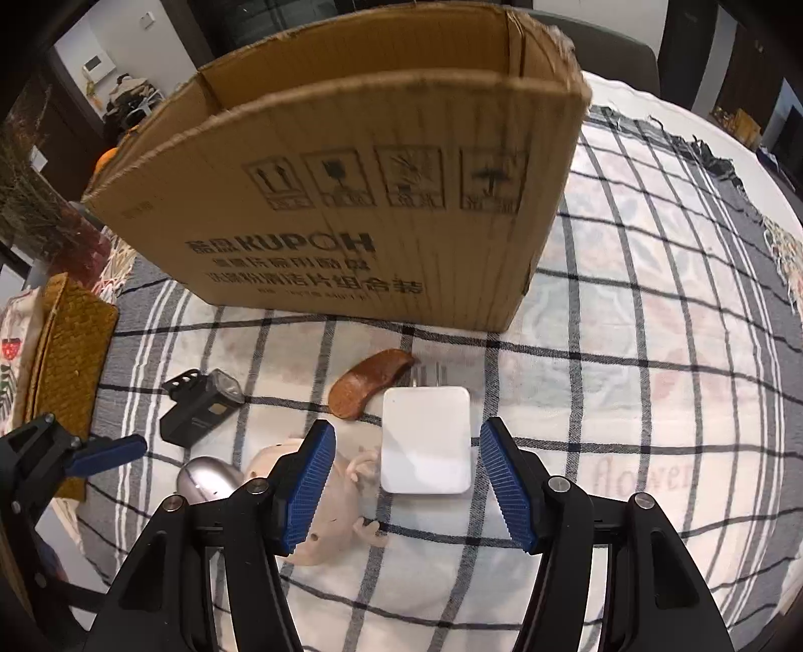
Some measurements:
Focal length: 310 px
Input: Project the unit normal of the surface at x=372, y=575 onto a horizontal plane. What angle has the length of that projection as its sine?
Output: About 0 degrees
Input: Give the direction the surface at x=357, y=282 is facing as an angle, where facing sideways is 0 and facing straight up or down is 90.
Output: About 2 degrees
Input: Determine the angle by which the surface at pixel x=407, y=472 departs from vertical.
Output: About 88 degrees
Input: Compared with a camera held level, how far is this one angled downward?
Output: About 65 degrees
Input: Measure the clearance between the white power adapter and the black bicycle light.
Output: About 9.9 cm
